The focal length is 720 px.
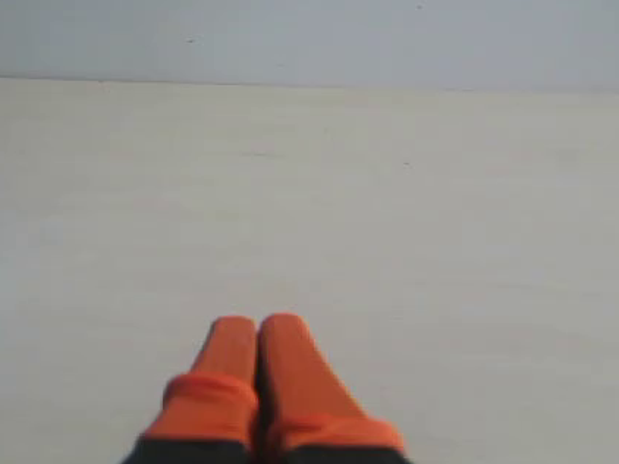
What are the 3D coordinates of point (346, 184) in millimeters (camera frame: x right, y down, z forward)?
(28, -36, 543)

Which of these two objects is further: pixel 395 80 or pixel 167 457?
pixel 395 80

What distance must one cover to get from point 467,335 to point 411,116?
10.82 inches

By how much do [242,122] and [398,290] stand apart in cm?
24.5

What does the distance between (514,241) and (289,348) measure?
0.411 meters

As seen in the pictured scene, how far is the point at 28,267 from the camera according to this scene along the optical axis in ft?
1.460

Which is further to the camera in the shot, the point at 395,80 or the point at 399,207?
the point at 395,80

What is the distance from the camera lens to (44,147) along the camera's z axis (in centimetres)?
57.0

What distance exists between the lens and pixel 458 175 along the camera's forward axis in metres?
0.562

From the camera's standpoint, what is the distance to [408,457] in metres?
0.350

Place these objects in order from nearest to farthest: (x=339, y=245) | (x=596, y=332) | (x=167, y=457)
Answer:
(x=167, y=457) < (x=596, y=332) < (x=339, y=245)

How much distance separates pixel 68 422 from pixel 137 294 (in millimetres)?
96

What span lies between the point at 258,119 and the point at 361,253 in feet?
0.667

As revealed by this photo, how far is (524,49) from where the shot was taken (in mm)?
662

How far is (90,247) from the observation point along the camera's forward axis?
18.37 inches

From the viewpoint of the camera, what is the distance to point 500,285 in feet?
1.492

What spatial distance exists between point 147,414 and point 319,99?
15.12 inches

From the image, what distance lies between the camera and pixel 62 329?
40.2cm

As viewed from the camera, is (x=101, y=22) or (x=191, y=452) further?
(x=101, y=22)

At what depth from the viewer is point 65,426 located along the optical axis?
13.79 inches

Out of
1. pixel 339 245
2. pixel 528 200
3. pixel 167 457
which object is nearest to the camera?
pixel 167 457

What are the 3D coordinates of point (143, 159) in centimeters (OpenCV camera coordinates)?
(-13.2, -5.7, 56.1)

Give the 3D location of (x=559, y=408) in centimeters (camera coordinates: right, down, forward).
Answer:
(12.2, 8.6, 37.9)
